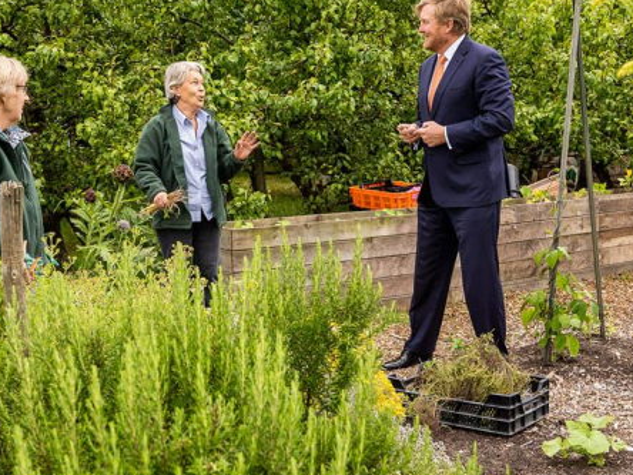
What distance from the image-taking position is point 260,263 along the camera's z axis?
2559 mm

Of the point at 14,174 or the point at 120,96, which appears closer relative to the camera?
the point at 14,174

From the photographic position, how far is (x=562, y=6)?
31.5ft

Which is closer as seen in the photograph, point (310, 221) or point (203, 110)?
point (203, 110)

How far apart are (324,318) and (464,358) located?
1.96 meters

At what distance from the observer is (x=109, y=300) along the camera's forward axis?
103 inches

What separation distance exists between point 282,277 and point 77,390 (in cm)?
92

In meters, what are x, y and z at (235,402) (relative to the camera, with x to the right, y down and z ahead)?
(-0.18, 0.36, 1.99)

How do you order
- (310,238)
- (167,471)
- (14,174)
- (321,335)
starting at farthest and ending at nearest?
(310,238) → (14,174) → (321,335) → (167,471)

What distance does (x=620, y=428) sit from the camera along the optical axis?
4.35 m

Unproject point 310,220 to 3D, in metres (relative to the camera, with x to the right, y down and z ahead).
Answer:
(-0.05, -0.13, 6.97)

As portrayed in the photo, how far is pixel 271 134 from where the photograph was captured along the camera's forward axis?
314 inches

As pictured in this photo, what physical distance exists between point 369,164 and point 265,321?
592 cm

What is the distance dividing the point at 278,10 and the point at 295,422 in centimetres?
642

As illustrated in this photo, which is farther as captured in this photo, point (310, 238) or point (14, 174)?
point (310, 238)

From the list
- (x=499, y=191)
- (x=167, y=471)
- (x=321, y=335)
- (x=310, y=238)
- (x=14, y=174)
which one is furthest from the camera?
(x=310, y=238)

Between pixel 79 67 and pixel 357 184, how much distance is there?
2744 mm

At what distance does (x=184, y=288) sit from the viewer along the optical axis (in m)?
2.31

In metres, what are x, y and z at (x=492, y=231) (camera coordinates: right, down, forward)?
(0.91, -0.03, 4.76)

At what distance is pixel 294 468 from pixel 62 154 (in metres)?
6.09

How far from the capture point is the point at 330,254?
271 cm

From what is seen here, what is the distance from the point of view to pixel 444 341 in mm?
5953

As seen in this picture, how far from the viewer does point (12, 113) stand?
3.69 meters
